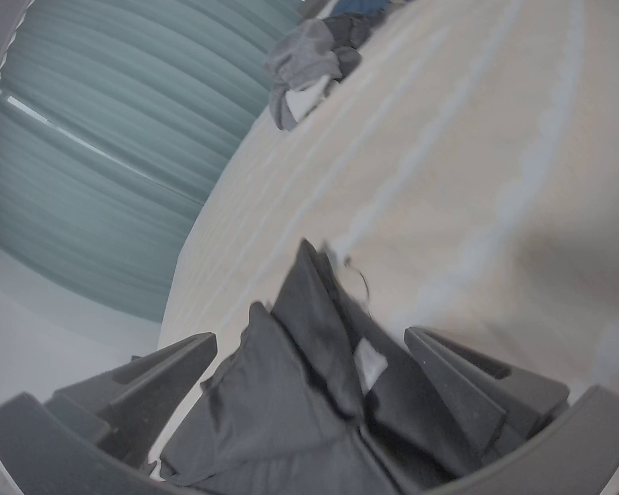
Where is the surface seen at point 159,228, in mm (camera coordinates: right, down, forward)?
(-1245, -135, 1470)

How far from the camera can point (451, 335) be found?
78 mm

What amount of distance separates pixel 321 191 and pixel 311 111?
0.662 feet

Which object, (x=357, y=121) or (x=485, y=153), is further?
(x=357, y=121)

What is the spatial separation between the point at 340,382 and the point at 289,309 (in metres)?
0.066

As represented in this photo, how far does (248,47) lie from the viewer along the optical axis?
0.975 m

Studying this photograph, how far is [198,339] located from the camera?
7.9 centimetres

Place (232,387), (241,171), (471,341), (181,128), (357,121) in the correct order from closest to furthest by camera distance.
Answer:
(471,341) → (232,387) → (357,121) → (241,171) → (181,128)

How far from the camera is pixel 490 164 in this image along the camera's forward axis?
0.279ft

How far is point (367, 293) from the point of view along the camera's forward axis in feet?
0.401

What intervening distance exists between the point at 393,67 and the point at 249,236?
30.4cm

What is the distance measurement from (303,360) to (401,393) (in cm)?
6.5

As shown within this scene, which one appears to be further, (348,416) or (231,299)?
(231,299)

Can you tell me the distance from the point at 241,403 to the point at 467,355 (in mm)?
177

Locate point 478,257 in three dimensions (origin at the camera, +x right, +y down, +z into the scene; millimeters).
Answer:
(79, 6, 80)

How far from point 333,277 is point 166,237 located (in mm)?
1863

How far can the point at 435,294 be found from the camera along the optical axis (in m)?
0.091

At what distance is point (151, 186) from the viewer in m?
1.270

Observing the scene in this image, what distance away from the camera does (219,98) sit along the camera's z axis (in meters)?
1.119

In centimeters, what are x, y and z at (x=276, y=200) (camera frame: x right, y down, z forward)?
(-4.6, -6.6, 28.1)

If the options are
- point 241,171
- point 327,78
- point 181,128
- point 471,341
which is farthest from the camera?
point 181,128

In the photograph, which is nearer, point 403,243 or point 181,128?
point 403,243

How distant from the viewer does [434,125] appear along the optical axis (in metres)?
0.121
